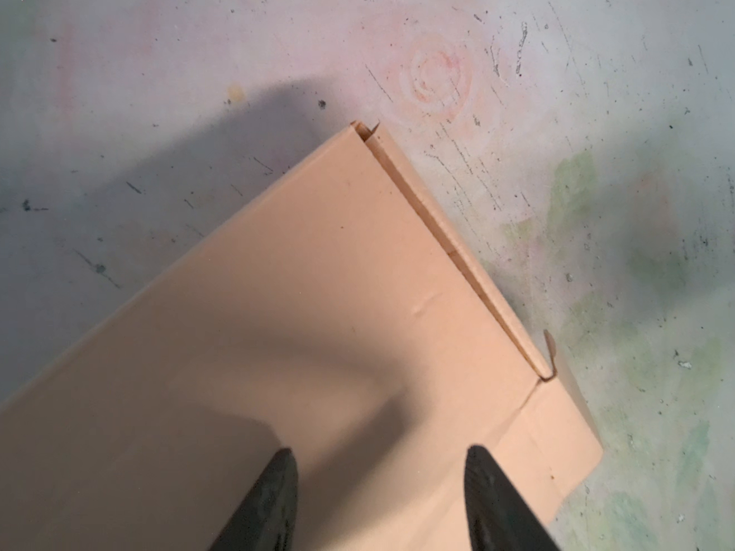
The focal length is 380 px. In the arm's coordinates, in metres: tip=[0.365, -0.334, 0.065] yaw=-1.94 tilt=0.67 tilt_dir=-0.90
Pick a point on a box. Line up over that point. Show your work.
Box: pixel (291, 315)
Spot straight below the gripper: (359, 447)
Error right in the image ≈ -0.019 m
Error up in the image ≈ 0.033 m
Image right, in the arm's axes = (cos(yaw), sin(yaw)) = (cos(-1.94), sin(-1.94)) = (-0.361, -0.933)
Image up, in the arm's axes = (-sin(yaw), cos(yaw)) = (0.933, -0.361)
Move = error right · image right + error up · image up = -0.019 · (-0.361, -0.933) + 0.033 · (0.933, -0.361) = (0.038, 0.006) m
Goal = tip + move = (0.365, -0.334) + (0.038, 0.006) = (0.403, -0.328) m
Distance to move = √(0.038² + 0.006²) = 0.038 m
Lined up before the move (within 0.02 m)? 0.038 ≥ 0.02, so no
